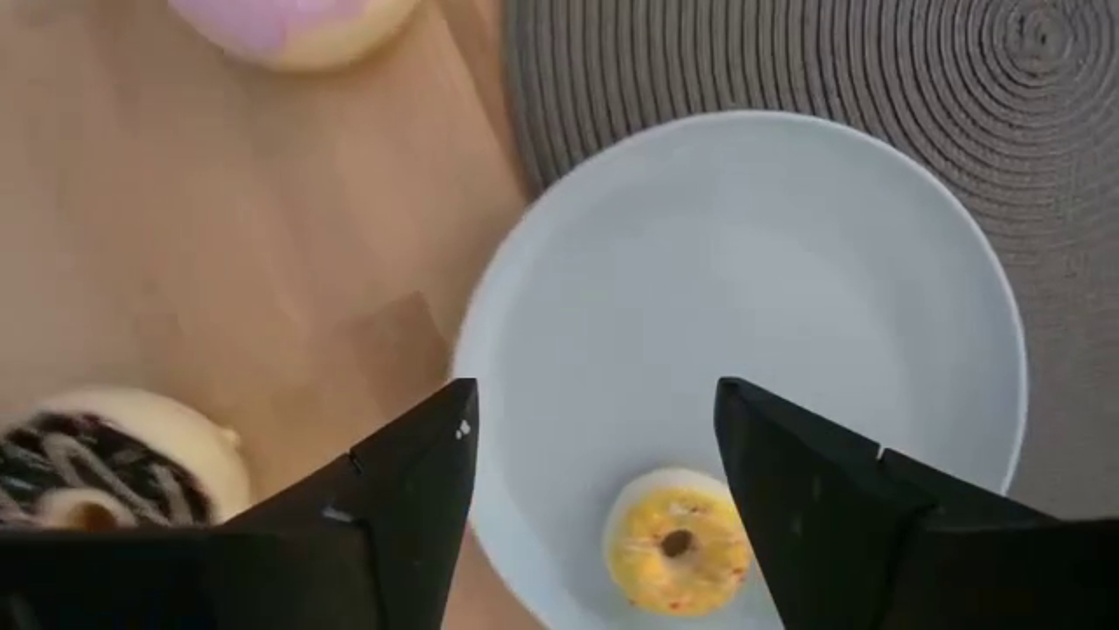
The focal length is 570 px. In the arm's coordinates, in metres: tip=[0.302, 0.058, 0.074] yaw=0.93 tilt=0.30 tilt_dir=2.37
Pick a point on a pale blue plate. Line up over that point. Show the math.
Pale blue plate: at (577, 282)
Where the gripper would land: (577, 352)
Error right in the picture ≈ 0.000 m
Error up in the picture ≈ 0.024 m
Picture right, in the arm's axes = (cos(yaw), sin(yaw)) = (cos(0.93), sin(0.93)) = (0.598, 0.802)
Picture up, in the arm's axes = (-sin(yaw), cos(yaw)) = (-0.802, 0.598)
Move = error right × picture right + error up × picture up = 0.000 × (0.598, 0.802) + 0.024 × (-0.802, 0.598) = (-0.019, 0.014) m
New position = tip + move = (0.302, 0.058) + (-0.019, 0.014) = (0.283, 0.072) m
Distance to move = √((-0.019)² + 0.014²) = 0.024 m
Lined up before moving (within 0.02 m)? 0.024 ≥ 0.02, so no
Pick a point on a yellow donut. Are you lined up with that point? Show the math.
Yellow donut: at (679, 541)
Where the gripper would land: (577, 352)
Error right in the picture ≈ 0.034 m
Error up in the picture ≈ -0.064 m
Picture right, in the arm's axes = (cos(yaw), sin(yaw)) = (cos(0.93), sin(0.93)) = (0.598, 0.802)
Picture up, in the arm's axes = (-sin(yaw), cos(yaw)) = (-0.802, 0.598)
Move = error right × picture right + error up × picture up = 0.034 × (0.598, 0.802) + (-0.064) × (-0.802, 0.598) = (0.072, -0.011) m
New position = tip + move = (0.302, 0.058) + (0.072, -0.011) = (0.374, 0.047) m
Distance to move = √(0.072² + (-0.011)²) = 0.073 m
Lined up (within 0.02 m)? 0.073 ≥ 0.02, so no
